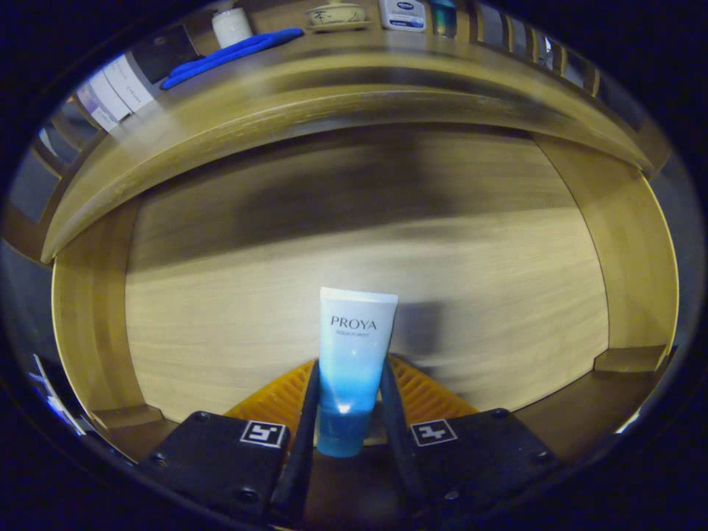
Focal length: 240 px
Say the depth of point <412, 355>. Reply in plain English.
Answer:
140 millimeters, roughly.
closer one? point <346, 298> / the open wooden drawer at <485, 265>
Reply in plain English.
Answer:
Point <346, 298> is closest.
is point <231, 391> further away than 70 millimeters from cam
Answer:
yes
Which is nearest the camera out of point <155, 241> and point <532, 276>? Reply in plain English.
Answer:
point <532, 276>
